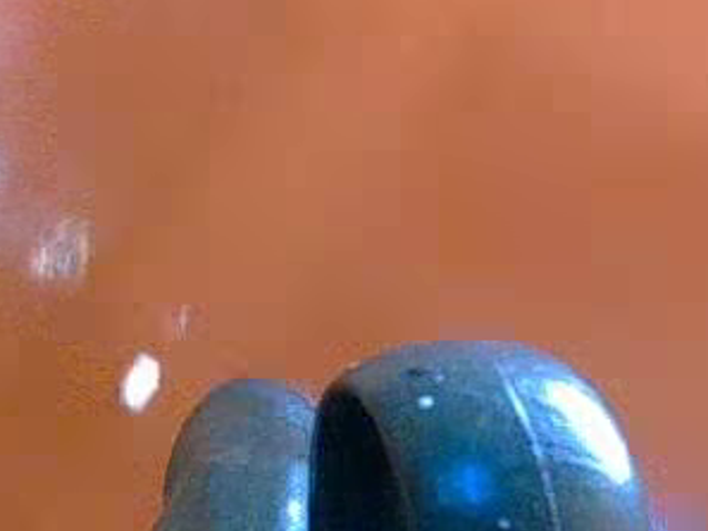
Input: Find the depth of the point at (597, 494).
Output: It's about 5.9 cm away.
Input: Find the depth of the point at (351, 25).
Output: It's about 86.1 cm away.
Input: Find the depth of the point at (306, 132).
Output: It's about 84.2 cm away.
Input: Find the depth of the point at (466, 365).
Output: It's about 6.3 cm away.
